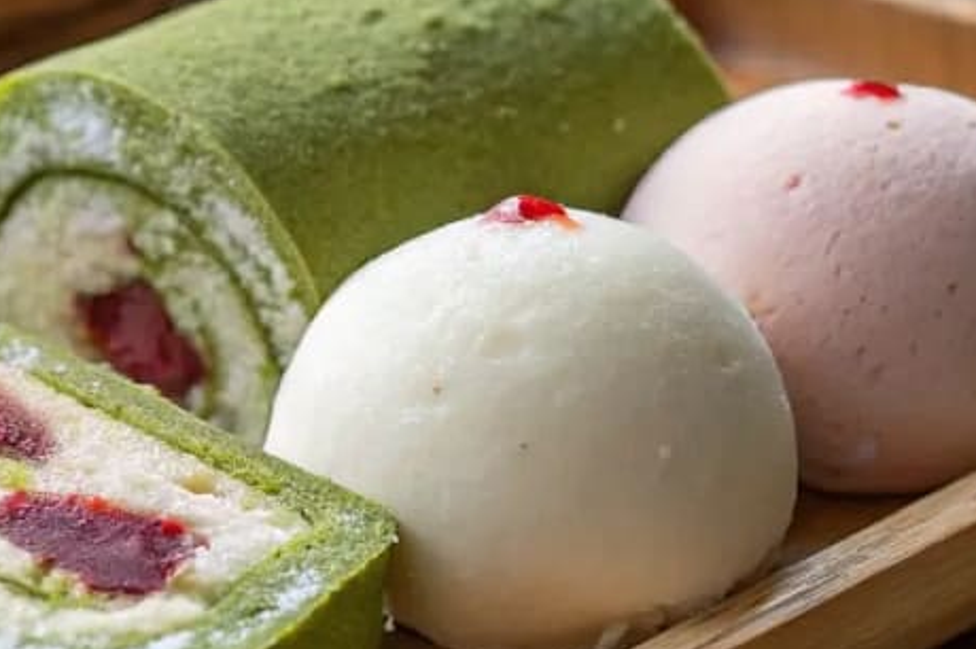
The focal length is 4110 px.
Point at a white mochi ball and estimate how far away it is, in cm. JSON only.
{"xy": [546, 431], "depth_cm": 37.5}
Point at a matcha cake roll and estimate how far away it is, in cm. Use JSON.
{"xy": [302, 149], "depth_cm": 41.9}
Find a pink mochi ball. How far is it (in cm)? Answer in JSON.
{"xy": [892, 272], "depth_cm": 41.0}
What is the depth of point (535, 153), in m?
0.438
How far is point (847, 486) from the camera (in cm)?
41.1
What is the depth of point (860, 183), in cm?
41.6
